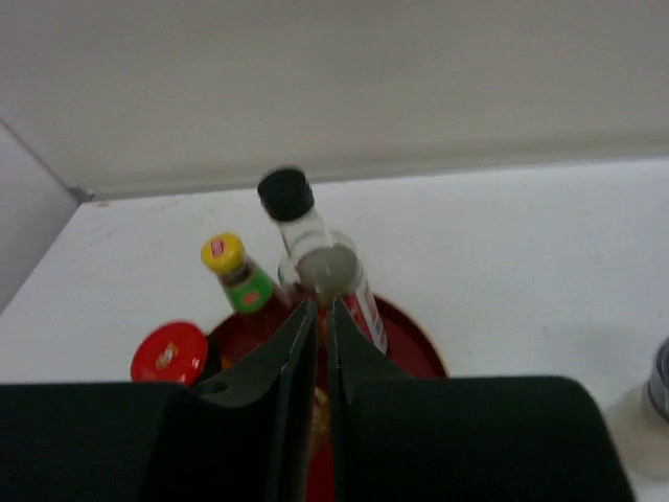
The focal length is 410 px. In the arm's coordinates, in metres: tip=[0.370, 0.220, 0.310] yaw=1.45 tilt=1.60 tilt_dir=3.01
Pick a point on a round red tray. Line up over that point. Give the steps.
Round red tray: pixel (412, 350)
Spot straight below the gripper: (413, 488)
Offset right in the image ≈ 0.017 m
Offset up in the image ≈ 0.125 m
Image right, in the arm's axes = (cos(yaw), sin(yaw)) = (cos(1.45), sin(1.45)) = (0.121, 0.993)
Image up, in the arm's axes = (-sin(yaw), cos(yaw)) = (-0.993, 0.121)
Move = offset right · image right + offset up · image up = 0.017 · (0.121, 0.993) + 0.125 · (-0.993, 0.121) = (-0.122, 0.032) m
Goal = tip + move = (0.370, 0.220) + (-0.122, 0.032) = (0.248, 0.252) m
Length of the move = √((-0.122)² + 0.032²) = 0.126 m
Lined up before moving (within 0.02 m)? 0.126 ≥ 0.02, so no
